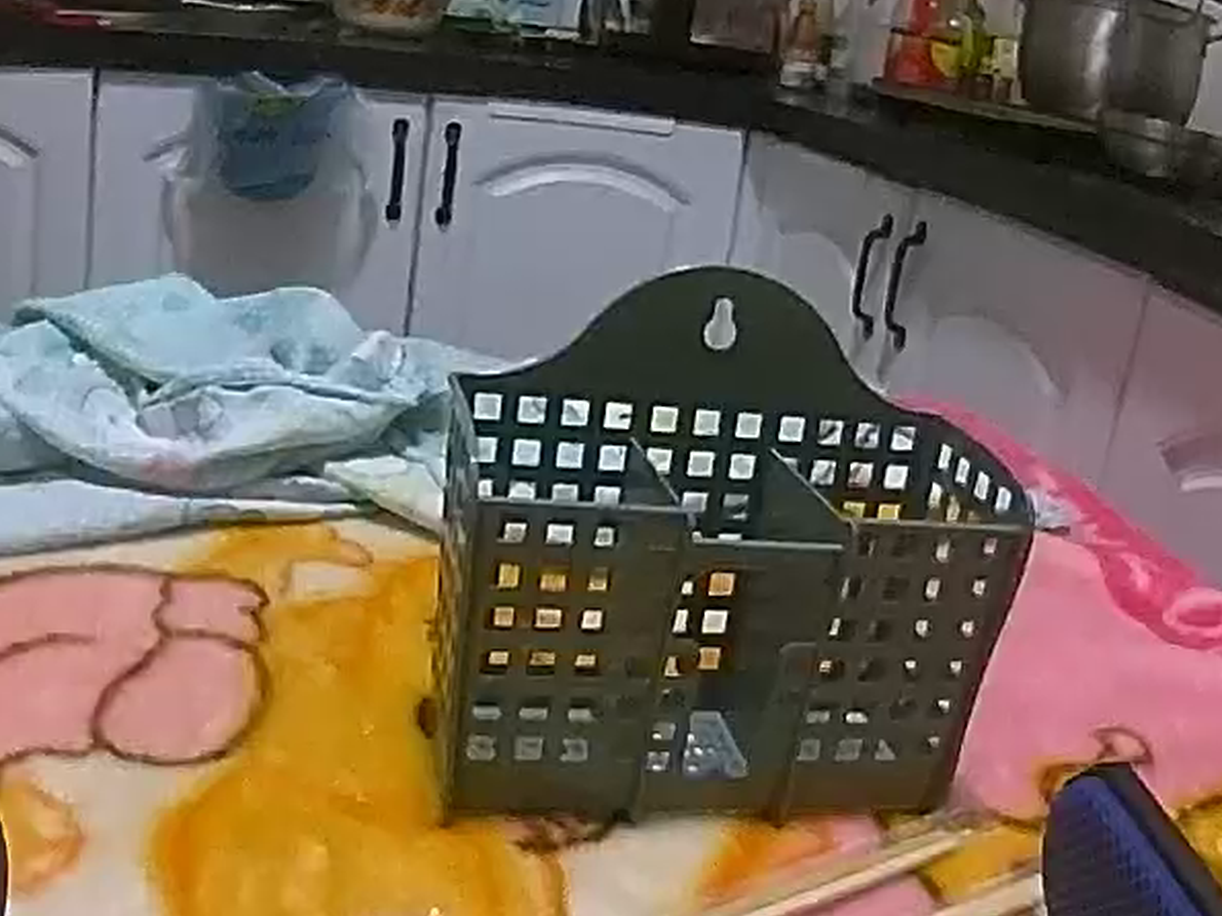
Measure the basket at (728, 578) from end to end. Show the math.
Physical span ≈ 17.7 cm
Opposite edges: (729, 812), (737, 270)
Span in pixels = √((737 - 729)² + (812 - 270)²) = 542 px
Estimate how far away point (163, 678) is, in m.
0.43
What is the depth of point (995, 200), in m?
1.02
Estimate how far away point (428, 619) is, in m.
0.50
